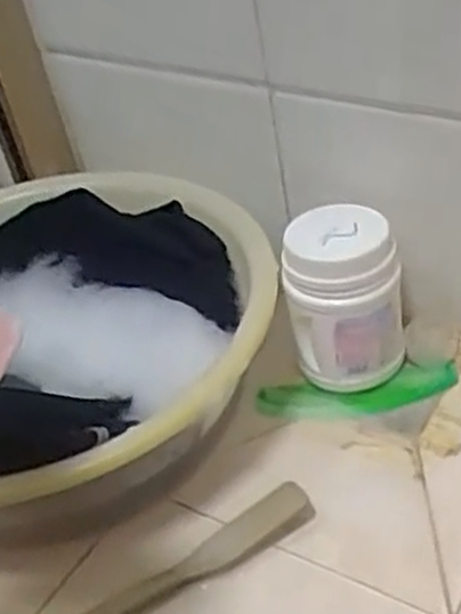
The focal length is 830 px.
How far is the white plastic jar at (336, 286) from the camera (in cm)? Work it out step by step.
Opposite edges: (337, 203), (349, 393)
True size ~ 18.4 cm
Size in pixels = sqrt((349 - 337)**2 + (393 - 203)**2) = 190 px
Depth = focal length * true size / size in pixels = 830 * 18.4 / 190 = 80.4 cm
